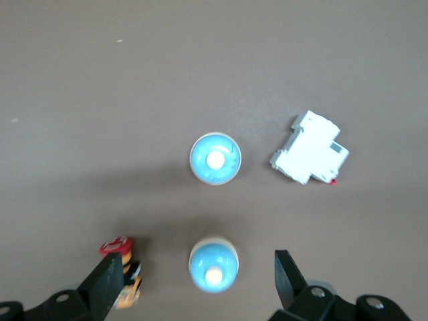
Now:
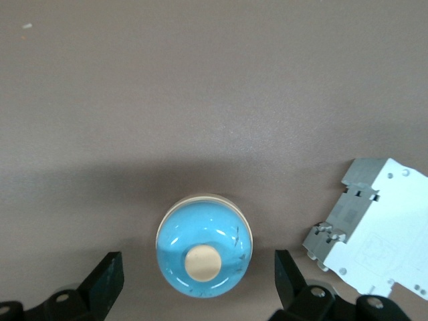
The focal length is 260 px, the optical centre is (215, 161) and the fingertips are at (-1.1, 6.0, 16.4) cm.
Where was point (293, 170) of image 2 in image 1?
[265, 120]
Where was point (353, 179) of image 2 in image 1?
[295, 124]
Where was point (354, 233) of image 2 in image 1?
[290, 148]
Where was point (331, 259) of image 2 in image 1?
[279, 161]
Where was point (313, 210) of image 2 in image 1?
[275, 142]
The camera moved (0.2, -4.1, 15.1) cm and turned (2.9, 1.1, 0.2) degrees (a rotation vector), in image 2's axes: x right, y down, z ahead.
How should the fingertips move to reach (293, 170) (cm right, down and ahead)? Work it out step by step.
Same point in image 1: (265, 120)
Lens distortion: small
With the camera's turn undone = (265, 120) rotated by (-2.9, -1.1, -0.2) degrees = (259, 133)
Disparity in y = 133 − 170 = -37 px
Pixels from centre = 133 − 161 = -28 px
Depth = (focal length × move down − pixels from centre × move ahead) ÷ disparity = (260 × (-4.1) − (-28) × 15.1) ÷ (-37) = (-1066 − (-422.8)) ÷ (-37) = -643.2 ÷ (-37) = 17.4 cm
Right of the camera = (x − centre x) × depth ÷ focal length = (293 − 215) × 17.4 ÷ 260 = 5.2 cm
Down from the camera = (y − centre y) × depth ÷ focal length = (170 − 161) × 17.4 ÷ 260 = 0.6 cm
Offset = (right, down, depth) − fingertips = (5.2, 0.6, 17.4) − (-1.1, 6.0, 16.4) = (6.3, -5.4, 1.0) cm
Would the fingertips close on that exact spot? no
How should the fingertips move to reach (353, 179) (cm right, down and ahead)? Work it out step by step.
Same point in image 1: (295, 124)
Lens distortion: small
With the camera's turn undone = (295, 124) rotated by (-2.9, -1.1, -0.2) degrees = (289, 137)
Disparity in x = 289 − 353 = -64 px
Pixels from centre = 289 − 215 = 74 px
Depth = (focal length × move right − pixels from centre × move ahead) ÷ disparity = (260 × 0.2 − 74 × 15.1) ÷ (-64) = (52 − 1117.4) ÷ (-64) = -1065.4 ÷ (-64) = 16.6 cm
Right of the camera = (x − centre x) × depth ÷ focal length = (353 − 215) × 16.6 ÷ 260 = 8.8 cm
Down from the camera = (y − centre y) × depth ÷ focal length = (179 − 161) × 16.6 ÷ 260 = 1.1 cm
Offset = (right, down, depth) − fingertips = (8.8, 1.1, 16.6) − (-1.1, 6.0, 16.4) = (9.9, -4.9, 0.2) cm
Would the fingertips close on that exact spot? no
